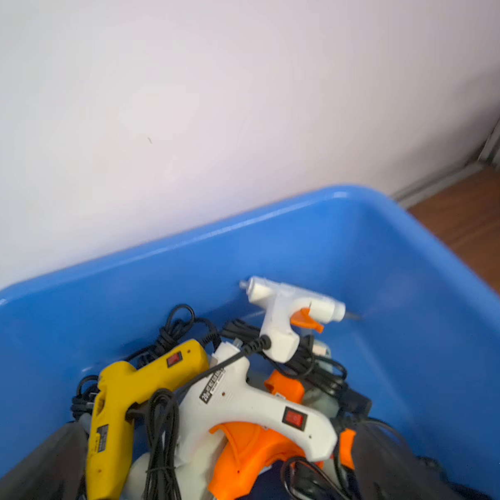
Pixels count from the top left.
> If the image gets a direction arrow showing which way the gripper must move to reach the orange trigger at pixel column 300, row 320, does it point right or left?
right
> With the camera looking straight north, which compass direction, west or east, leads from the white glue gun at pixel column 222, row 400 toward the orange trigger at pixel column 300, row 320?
east
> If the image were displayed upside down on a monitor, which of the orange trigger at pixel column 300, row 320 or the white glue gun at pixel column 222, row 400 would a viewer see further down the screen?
the orange trigger
